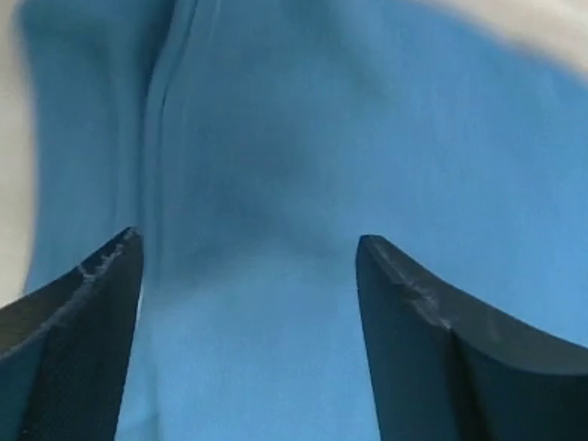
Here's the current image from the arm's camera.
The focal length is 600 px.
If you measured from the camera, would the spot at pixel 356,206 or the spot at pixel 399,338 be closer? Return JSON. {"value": "spot at pixel 399,338"}
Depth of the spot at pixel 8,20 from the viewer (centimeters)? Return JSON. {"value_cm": 14.9}
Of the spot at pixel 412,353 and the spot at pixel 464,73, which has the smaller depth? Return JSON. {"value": "spot at pixel 412,353"}
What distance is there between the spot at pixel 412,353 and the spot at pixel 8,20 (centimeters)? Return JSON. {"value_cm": 13.0}
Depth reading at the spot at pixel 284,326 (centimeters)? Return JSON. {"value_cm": 20.5}
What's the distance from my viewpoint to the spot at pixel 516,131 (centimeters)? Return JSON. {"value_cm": 20.8}
